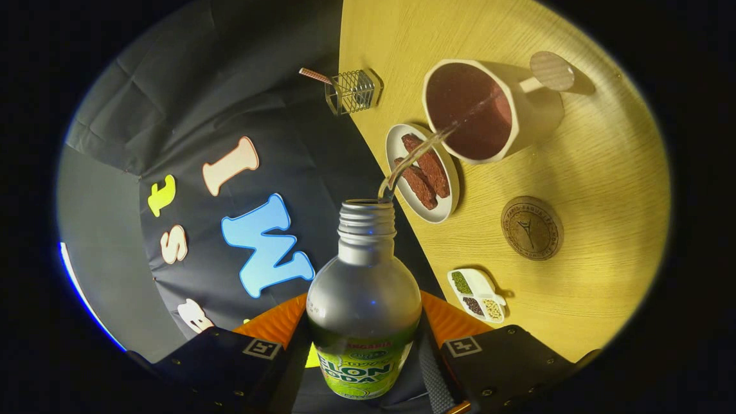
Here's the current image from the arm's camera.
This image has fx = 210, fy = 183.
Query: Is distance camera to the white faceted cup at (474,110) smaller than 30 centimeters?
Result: Yes.
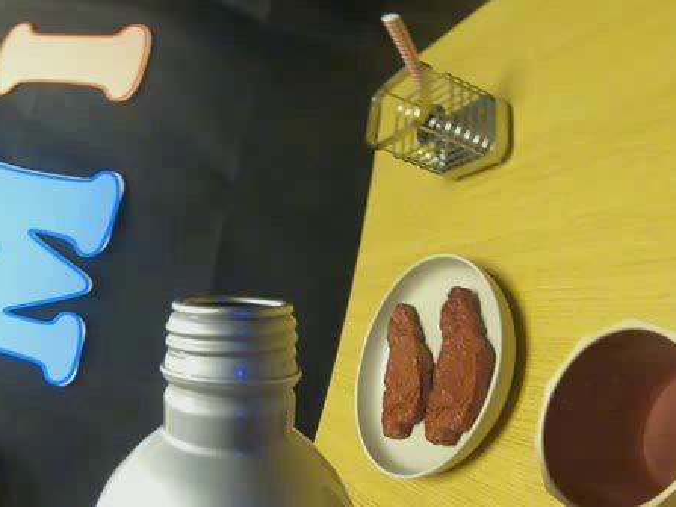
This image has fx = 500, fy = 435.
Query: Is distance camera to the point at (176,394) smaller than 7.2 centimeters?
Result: No.
